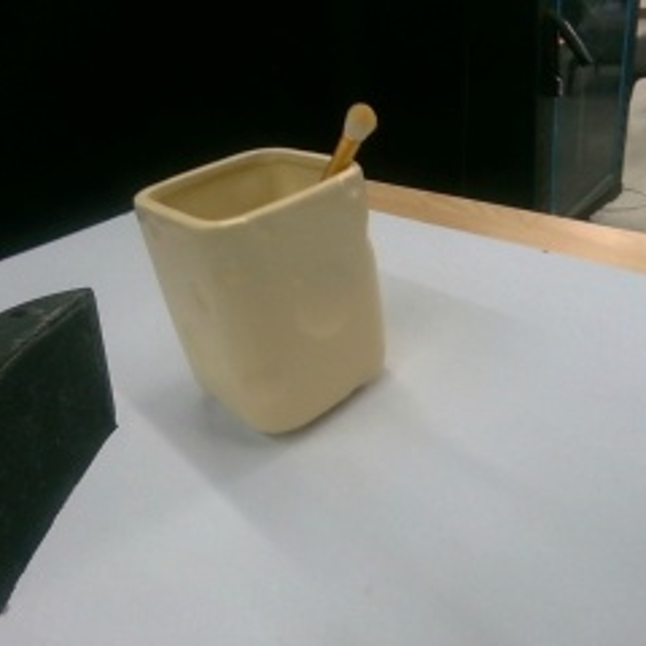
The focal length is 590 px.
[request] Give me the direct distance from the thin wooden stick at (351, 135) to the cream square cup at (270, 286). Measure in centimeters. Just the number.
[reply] 7.7
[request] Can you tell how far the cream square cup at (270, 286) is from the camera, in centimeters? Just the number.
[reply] 23.4
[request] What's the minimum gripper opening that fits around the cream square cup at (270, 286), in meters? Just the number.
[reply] 0.098
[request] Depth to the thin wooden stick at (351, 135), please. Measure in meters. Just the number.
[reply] 0.254
